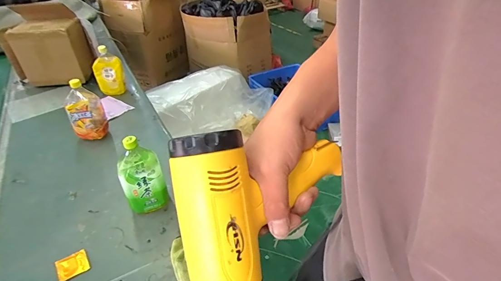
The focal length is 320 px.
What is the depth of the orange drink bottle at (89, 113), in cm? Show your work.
Endpoints: (73, 78), (95, 139)
True span: about 22.0 cm
Apparent span = sqrt((95 - 73)^2 + (139 - 78)^2) = 65 px
Distance from the camera = focal length * true span / apparent span = 320 * 22.0 / 65 = 108.3 cm
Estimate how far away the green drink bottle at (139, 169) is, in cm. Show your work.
Endpoints: (127, 136), (152, 211)
True span: about 19.6 cm
Apparent span = sqrt((152 - 127)^2 + (211 - 136)^2) = 79 px
Distance from the camera = focal length * true span / apparent span = 320 * 19.6 / 79 = 79.4 cm
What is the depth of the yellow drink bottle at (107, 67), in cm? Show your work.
Endpoints: (101, 44), (114, 95)
True span: about 21.9 cm
Apparent span = sqrt((114 - 101)^2 + (95 - 44)^2) = 53 px
Distance from the camera = focal length * true span / apparent span = 320 * 21.9 / 53 = 132.2 cm
